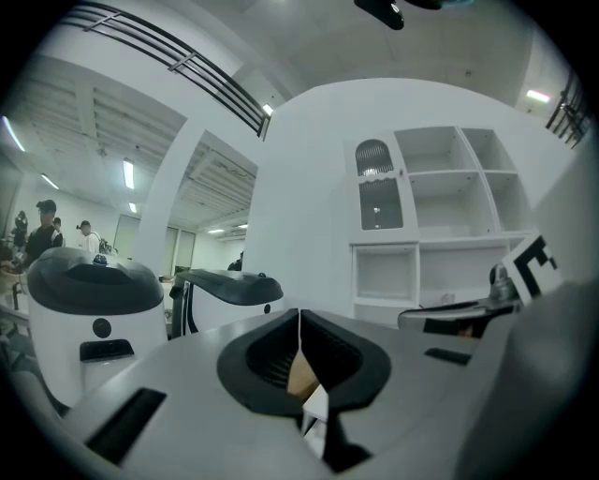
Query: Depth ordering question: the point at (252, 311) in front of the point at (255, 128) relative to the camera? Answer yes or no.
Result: yes
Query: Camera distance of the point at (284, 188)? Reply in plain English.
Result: The point at (284, 188) sits about 136.6 cm away.
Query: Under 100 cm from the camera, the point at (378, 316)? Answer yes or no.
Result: yes
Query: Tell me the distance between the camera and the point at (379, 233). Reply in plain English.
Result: Around 57.0 cm.
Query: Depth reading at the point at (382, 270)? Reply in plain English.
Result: About 73.9 cm.
